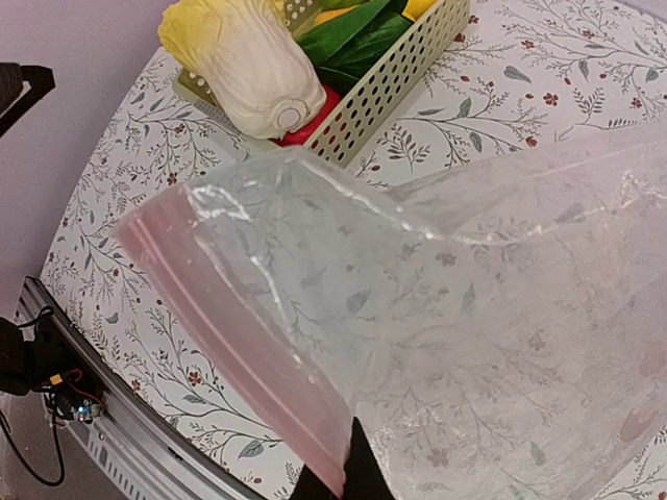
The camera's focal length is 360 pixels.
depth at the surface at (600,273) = 0.244 meters
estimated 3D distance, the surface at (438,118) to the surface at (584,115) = 0.155 meters
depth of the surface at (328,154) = 0.292 meters
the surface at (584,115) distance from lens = 0.278 meters
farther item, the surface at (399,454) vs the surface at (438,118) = The surface at (438,118)
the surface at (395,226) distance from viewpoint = 0.300 meters
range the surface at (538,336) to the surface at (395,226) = 0.153 meters
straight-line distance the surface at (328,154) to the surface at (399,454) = 0.258 meters
